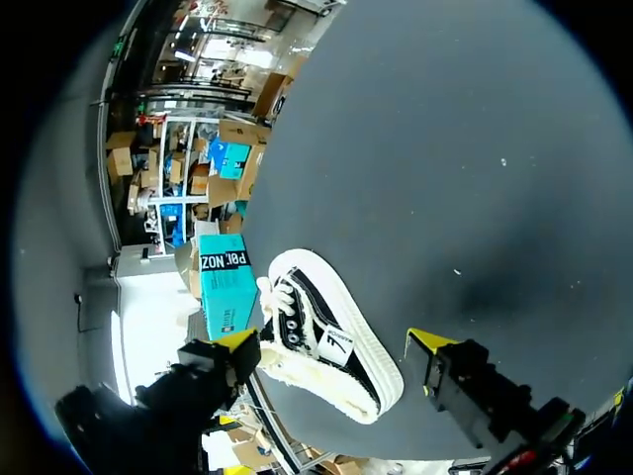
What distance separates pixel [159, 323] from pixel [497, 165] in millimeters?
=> 4199 mm
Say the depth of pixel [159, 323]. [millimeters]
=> 2595 mm
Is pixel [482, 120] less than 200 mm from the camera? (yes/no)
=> yes
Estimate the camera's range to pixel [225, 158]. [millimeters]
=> 1198 mm
